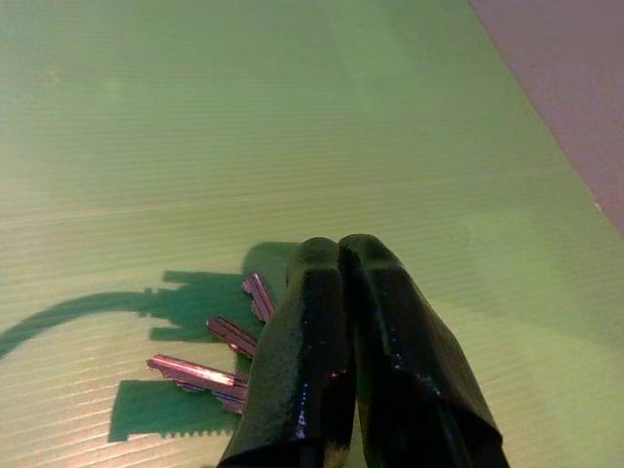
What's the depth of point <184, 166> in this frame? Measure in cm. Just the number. 14.5
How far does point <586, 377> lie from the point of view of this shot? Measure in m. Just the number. 0.147
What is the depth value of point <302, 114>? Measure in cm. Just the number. 17.0
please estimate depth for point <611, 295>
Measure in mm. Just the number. 168
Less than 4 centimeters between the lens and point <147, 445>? no
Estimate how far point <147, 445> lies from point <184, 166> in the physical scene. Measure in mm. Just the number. 91
